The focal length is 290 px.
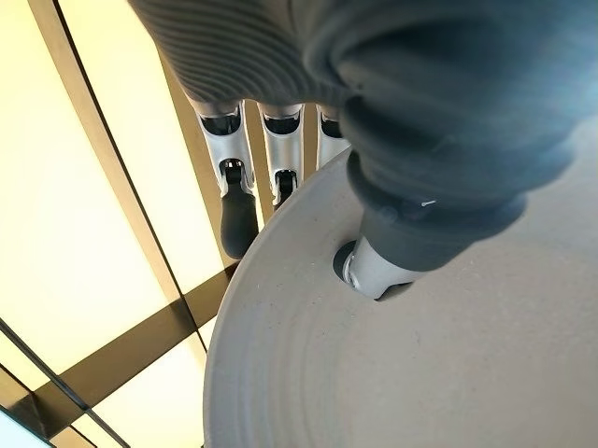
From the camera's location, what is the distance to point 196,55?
4.9 cm

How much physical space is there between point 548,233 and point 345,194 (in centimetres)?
5.5

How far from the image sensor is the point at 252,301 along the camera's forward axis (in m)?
0.08

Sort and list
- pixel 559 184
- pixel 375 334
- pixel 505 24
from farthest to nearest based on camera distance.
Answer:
1. pixel 375 334
2. pixel 559 184
3. pixel 505 24

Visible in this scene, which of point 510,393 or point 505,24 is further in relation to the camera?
point 510,393

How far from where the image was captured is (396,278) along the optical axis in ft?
0.22

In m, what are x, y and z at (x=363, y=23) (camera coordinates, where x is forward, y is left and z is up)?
(0.029, -0.006, 0.021)

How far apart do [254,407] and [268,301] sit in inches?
1.30

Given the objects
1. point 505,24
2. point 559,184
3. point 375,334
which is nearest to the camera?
point 505,24

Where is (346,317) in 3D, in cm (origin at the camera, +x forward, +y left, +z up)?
(10.0, -1.4, -2.6)

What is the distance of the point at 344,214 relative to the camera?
0.08 m

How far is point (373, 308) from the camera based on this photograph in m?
0.10

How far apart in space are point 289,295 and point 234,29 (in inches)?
2.48

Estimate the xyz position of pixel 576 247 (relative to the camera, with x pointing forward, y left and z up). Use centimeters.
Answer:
(8.0, -7.4, -0.2)

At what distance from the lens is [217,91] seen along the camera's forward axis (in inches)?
2.38

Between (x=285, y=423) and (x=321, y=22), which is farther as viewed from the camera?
(x=285, y=423)

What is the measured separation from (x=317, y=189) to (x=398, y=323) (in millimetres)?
59

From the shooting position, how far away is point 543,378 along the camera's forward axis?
91 millimetres

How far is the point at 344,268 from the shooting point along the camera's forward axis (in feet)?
0.28

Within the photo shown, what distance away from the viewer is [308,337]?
0.10 m

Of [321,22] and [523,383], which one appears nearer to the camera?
[321,22]

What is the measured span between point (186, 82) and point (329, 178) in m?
0.04

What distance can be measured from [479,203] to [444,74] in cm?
1.9
